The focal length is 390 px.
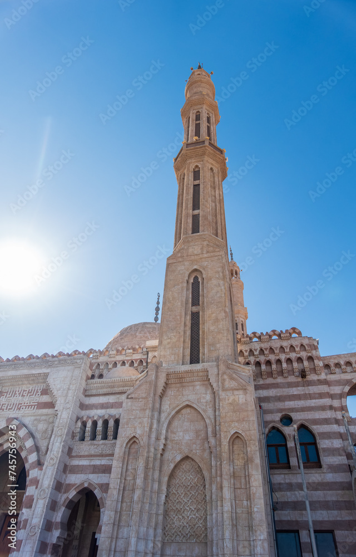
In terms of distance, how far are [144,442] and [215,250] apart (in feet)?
35.1

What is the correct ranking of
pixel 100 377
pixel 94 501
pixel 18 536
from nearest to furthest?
1. pixel 18 536
2. pixel 94 501
3. pixel 100 377

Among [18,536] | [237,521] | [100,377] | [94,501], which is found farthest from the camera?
[100,377]

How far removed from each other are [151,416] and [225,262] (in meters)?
9.08

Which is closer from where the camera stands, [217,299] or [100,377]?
[217,299]

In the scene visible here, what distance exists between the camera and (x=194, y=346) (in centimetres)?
1909

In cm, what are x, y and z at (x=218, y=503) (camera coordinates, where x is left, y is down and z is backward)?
(-142, 794, -1362)

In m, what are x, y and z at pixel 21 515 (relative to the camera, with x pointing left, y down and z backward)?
(6.85, 10.35, -16.88)

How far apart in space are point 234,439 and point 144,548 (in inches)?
191

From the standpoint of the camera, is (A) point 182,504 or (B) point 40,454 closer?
(A) point 182,504

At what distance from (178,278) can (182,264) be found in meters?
0.91

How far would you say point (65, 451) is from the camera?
18547 millimetres

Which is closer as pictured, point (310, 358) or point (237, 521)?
point (237, 521)

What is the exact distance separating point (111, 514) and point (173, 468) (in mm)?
2765

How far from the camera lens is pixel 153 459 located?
50.1ft

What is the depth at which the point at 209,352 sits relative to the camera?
59.6 feet

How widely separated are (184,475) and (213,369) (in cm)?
434

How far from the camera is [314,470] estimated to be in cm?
1858

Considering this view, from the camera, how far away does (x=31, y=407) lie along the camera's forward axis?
20641mm

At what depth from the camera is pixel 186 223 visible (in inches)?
942

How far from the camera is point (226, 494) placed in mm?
13555

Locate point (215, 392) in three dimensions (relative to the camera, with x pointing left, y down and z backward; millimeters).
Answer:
(-1572, 4785, -16156)

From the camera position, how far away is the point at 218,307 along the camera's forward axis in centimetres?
1953
